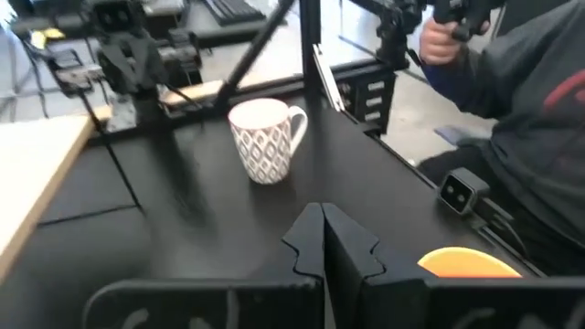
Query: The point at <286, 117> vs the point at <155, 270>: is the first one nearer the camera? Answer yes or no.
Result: no
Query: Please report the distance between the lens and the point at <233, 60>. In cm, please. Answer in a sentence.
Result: The point at <233, 60> appears at a camera distance of 95.8 centimeters.
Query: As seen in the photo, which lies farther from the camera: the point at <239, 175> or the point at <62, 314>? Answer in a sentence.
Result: Checking the point at <239, 175> against the point at <62, 314>, the farther from the camera turns out to be the point at <239, 175>.
